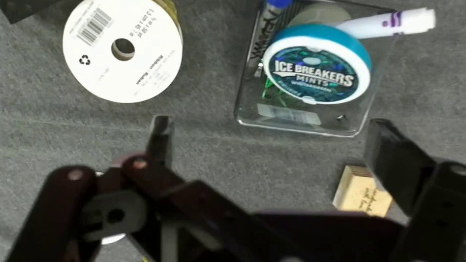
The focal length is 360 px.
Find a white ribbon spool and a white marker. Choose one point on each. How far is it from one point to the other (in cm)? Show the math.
White ribbon spool: pixel (123, 70), depth ≈ 31.7 cm
White marker: pixel (388, 23), depth ≈ 22.8 cm
Gap across the image ≈ 18.9 cm
Depth gap = 31.7 - 22.8 = 8.9 cm
Total distance = √(gap across the image² + depth gap²) = √(18.9² + 8.9²) = 20.9 cm
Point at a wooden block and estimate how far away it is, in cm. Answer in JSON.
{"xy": [364, 193], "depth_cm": 38.1}
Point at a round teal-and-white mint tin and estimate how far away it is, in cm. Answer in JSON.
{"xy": [317, 70], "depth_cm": 24.6}
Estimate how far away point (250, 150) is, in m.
0.38
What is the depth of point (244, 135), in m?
0.37
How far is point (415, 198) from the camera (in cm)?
12.7
